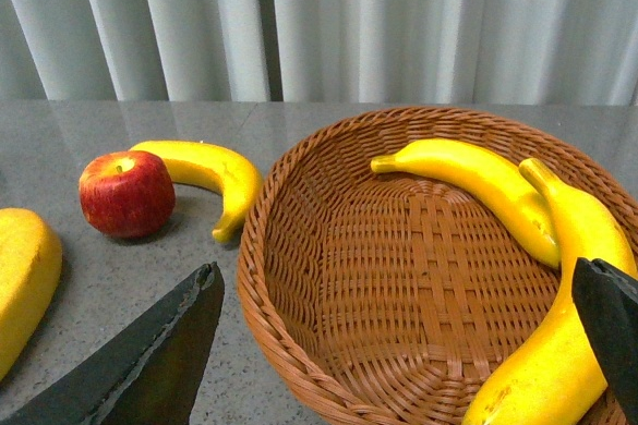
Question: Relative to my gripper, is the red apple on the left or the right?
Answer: Left.

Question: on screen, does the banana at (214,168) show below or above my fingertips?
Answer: Above.

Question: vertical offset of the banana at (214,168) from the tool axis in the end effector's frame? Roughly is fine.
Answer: 0.12 m down.

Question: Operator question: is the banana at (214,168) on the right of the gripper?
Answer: No.

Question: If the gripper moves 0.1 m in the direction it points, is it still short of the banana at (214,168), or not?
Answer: Yes.

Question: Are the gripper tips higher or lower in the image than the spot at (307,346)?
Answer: Higher.

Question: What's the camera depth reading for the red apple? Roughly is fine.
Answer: ~0.33 m.

